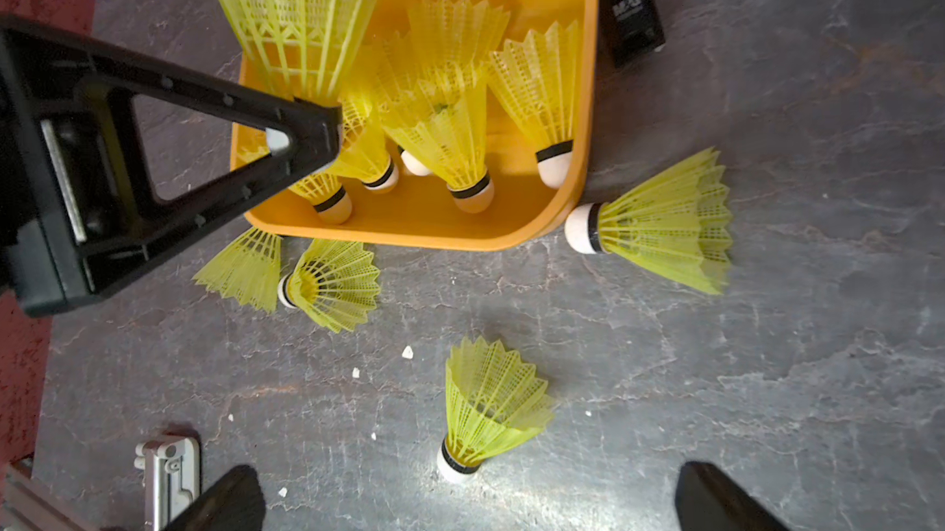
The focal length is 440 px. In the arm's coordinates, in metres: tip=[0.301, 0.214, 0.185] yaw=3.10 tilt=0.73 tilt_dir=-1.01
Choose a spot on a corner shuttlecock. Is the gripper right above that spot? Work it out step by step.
Corner shuttlecock: pixel (330, 286)
Spot straight below the gripper: (608, 376)
Error right in the picture ≈ -0.201 m
Error up in the picture ≈ 0.048 m
Picture right, in the arm's axes = (cos(yaw), sin(yaw)) = (cos(3.10), sin(3.10)) = (-0.999, 0.042)
Picture up, in the arm's axes = (-sin(yaw), cos(yaw)) = (-0.042, -0.999)
Move = error right · picture right + error up · picture up = -0.201 · (-0.999, 0.042) + 0.048 · (-0.042, -0.999) = (0.199, -0.056) m
New position = tip + move = (0.301, 0.214) + (0.199, -0.056) = (0.500, 0.158) m
Length of the move = √(0.199² + (-0.056)²) = 0.207 m
Lined up (within 0.02 m)? 0.207 ≥ 0.02, so no
